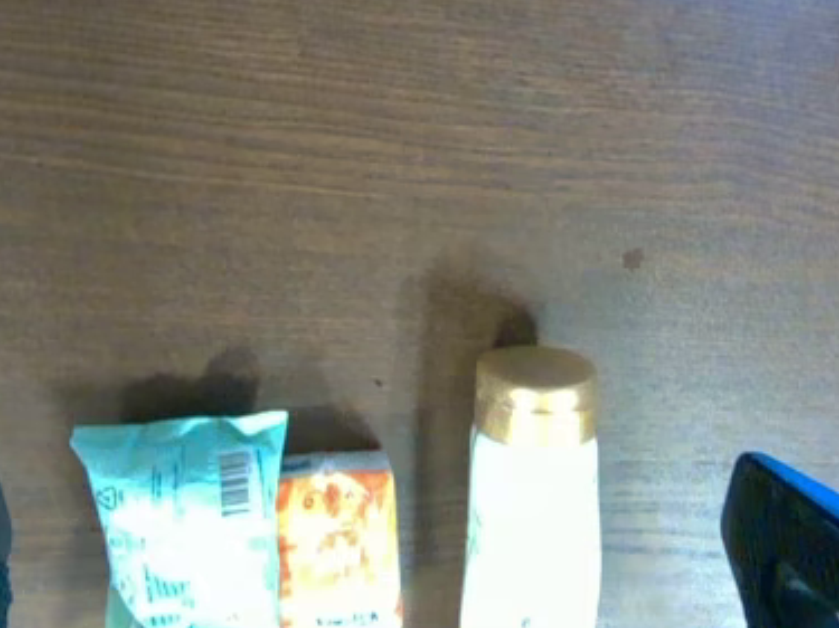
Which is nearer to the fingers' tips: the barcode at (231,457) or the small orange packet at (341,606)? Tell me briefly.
The barcode is the closer one.
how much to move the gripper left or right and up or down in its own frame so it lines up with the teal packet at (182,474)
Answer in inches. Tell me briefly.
Go 3 inches to the left and 5 inches down.
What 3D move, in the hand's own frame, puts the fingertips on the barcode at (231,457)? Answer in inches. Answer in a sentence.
Move 2 inches to the left, 5 inches down and 6 inches forward.
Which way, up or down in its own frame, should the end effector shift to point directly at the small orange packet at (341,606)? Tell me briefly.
Move down.
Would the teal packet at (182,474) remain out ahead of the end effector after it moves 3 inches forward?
yes
